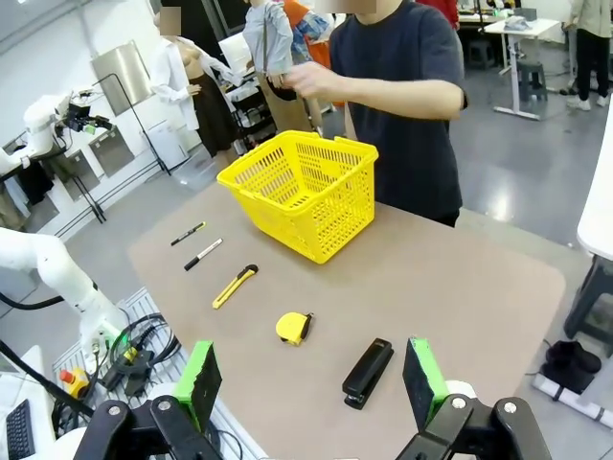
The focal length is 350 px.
Please tell me the depth of the spot at (481,142) as seen from the camera. [meters] Return JSON.
=> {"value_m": 2.69}
Judging from the image, how far is the spot at (86,390) from the spot at (550,307) in meters? Return JSON.
=> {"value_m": 1.19}
Is the camera more than 1.8 m away from the spot at (113,187)? Return JSON.
=> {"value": true}
Estimate the depth separation of the spot at (529,77) relative to the spot at (550,307). [meters] Return JSON.
=> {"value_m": 2.26}
Need depth of the spot at (489,200) from the camera. [meters] Return JSON.
=> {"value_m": 2.13}
From the camera's point of view, is the spot at (86,390) or the spot at (481,172) farther away? Return JSON.
=> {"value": "spot at (481,172)"}
